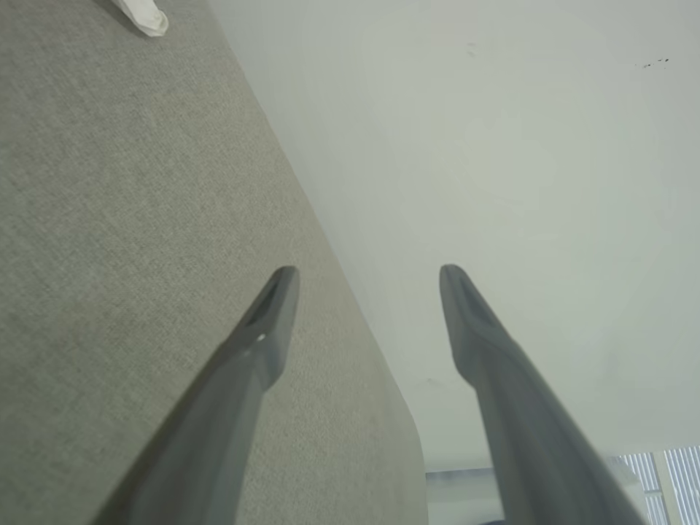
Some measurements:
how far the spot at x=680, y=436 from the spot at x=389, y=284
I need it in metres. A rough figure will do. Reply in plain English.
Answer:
Straight-line distance, the spot at x=680, y=436 to the spot at x=389, y=284: 1.08 metres.
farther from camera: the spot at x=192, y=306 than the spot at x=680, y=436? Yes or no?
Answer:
no
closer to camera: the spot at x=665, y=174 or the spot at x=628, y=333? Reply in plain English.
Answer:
Between the spot at x=665, y=174 and the spot at x=628, y=333, the one more in the foreground is the spot at x=665, y=174.
